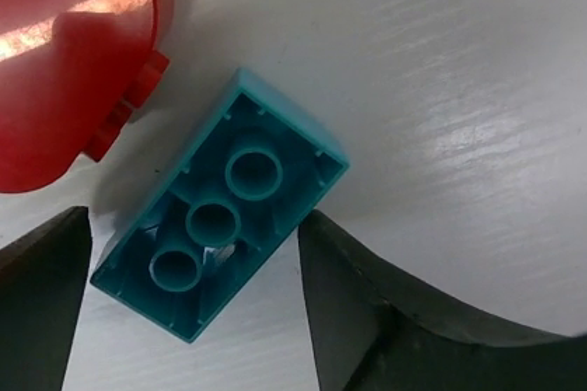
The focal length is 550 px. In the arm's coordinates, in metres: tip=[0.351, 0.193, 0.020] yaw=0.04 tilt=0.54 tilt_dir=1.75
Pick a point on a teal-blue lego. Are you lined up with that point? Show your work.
Teal-blue lego: pixel (259, 164)
Where the gripper would land: (192, 223)
Gap right in the picture ≈ 0.017 m
Gap up in the picture ≈ 0.021 m
Picture right, in the arm's axes = (cos(yaw), sin(yaw)) = (cos(0.04), sin(0.04)) = (0.999, 0.040)
Picture up, in the arm's axes = (-sin(yaw), cos(yaw)) = (-0.040, 0.999)
Move = gap right × picture right + gap up × picture up = 0.017 × (0.999, 0.040) + 0.021 × (-0.040, 0.999) = (0.016, 0.022) m
New position = tip + move = (0.351, 0.193) + (0.016, 0.022) = (0.367, 0.215) m
Length of the move = √(0.016² + 0.022²) = 0.027 m
Lined up (within 0.02 m)? 0.027 ≥ 0.02, so no
